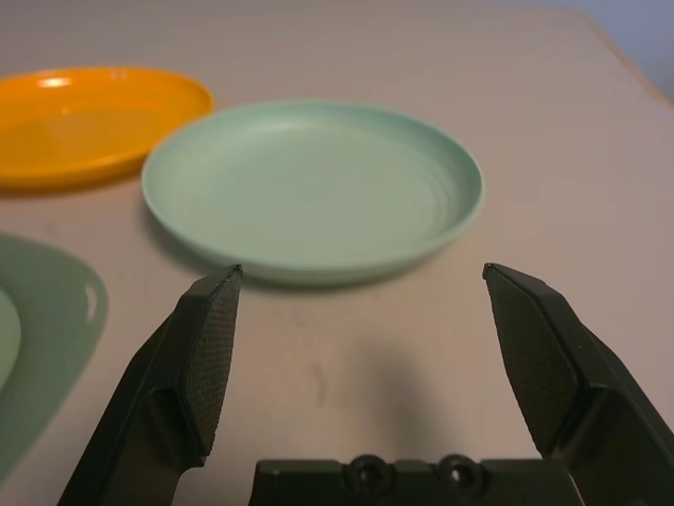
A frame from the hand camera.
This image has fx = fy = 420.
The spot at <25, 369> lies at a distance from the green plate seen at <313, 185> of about 172 mm.
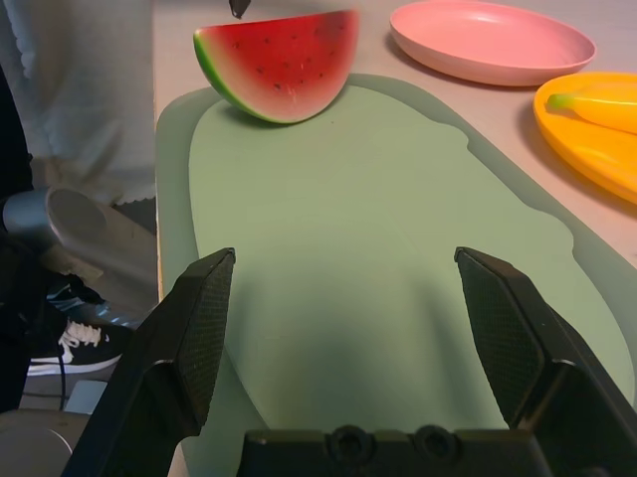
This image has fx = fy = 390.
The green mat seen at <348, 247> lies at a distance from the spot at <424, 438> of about 137 mm.
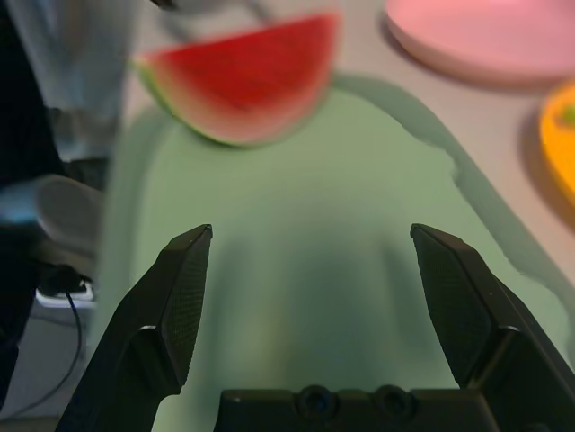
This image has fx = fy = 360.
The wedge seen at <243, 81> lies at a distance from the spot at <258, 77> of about 10 mm.
